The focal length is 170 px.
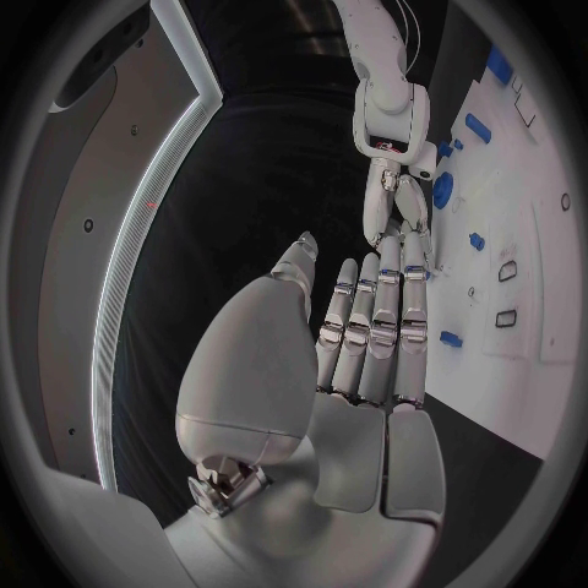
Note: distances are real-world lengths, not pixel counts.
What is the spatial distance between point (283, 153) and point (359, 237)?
550 millimetres

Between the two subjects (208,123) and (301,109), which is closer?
(301,109)

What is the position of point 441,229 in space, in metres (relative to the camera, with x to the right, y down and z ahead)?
(0.268, -0.097, 0.228)

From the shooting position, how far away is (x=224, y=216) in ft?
2.553

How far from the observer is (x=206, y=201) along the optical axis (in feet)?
2.715

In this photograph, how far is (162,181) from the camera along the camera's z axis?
2.819 ft

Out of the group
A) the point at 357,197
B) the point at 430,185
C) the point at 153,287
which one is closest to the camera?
the point at 430,185

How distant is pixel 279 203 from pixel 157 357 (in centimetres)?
95.7

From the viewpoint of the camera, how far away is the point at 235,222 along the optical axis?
0.756 meters

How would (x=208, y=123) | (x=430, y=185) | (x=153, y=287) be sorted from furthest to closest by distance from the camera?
(x=208, y=123) > (x=153, y=287) > (x=430, y=185)

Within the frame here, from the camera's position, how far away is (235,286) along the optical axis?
27.85 inches

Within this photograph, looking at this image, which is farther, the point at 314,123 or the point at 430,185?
the point at 314,123

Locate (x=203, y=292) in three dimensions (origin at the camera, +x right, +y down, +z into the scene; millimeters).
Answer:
(-458, -10, 737)

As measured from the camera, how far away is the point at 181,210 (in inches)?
33.99

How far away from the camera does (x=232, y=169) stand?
0.827m

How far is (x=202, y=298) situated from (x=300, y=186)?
636 mm

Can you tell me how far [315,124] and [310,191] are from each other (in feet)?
1.402

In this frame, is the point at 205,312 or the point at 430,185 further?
the point at 205,312

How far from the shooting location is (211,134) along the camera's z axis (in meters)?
0.965

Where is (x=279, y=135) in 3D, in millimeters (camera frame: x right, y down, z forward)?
(-103, -751, 799)

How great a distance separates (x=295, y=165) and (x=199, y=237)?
1.956 feet

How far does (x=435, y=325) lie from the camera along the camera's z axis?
203 millimetres

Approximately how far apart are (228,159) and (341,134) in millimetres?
683
